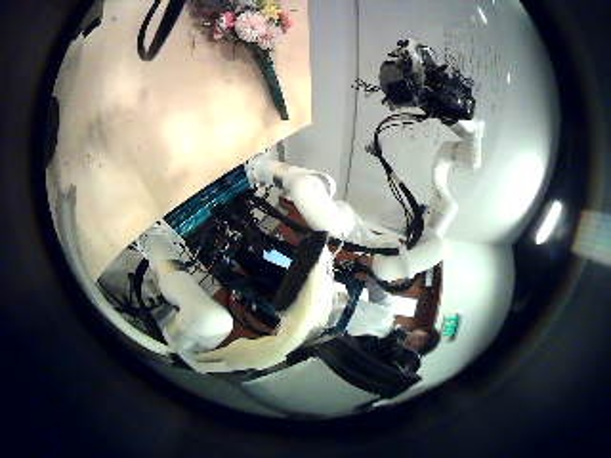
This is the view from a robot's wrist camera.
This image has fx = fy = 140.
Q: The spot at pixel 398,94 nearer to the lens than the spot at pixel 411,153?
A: yep
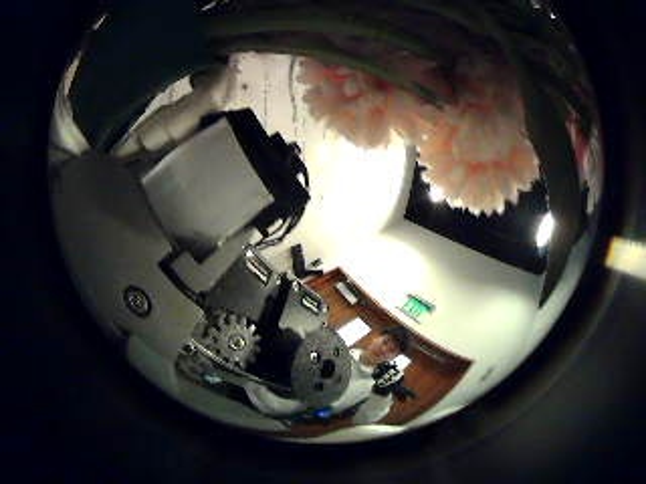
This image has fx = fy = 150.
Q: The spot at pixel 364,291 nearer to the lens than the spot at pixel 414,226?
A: yep
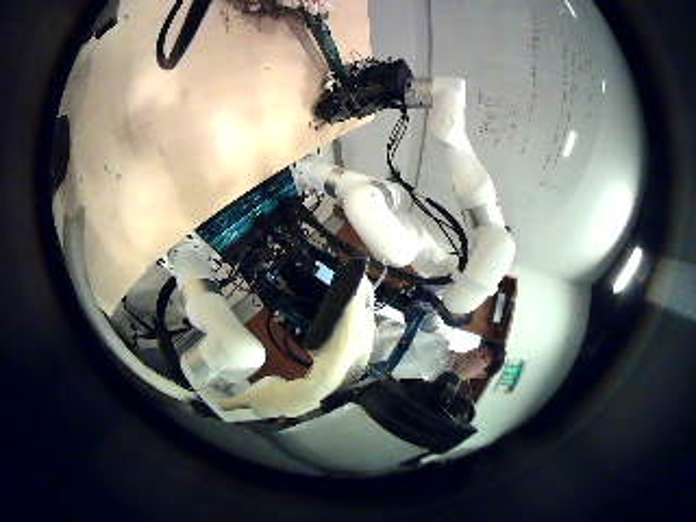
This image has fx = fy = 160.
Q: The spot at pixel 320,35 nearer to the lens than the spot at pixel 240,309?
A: yep
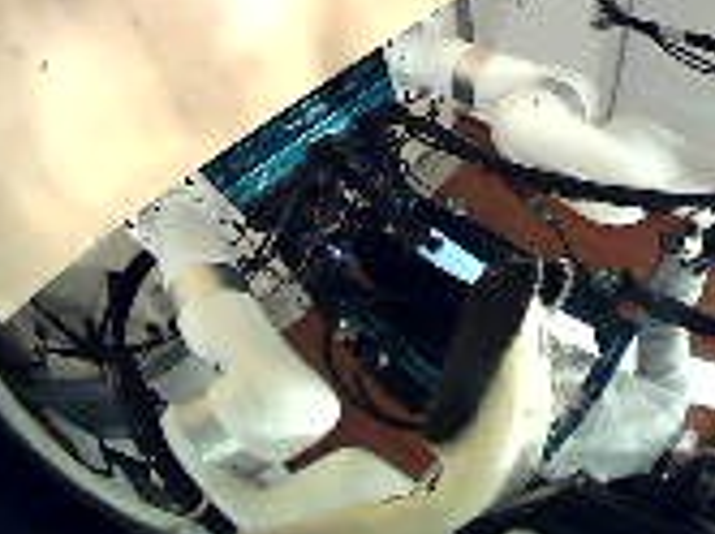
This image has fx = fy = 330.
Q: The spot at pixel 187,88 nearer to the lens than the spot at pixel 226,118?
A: yep
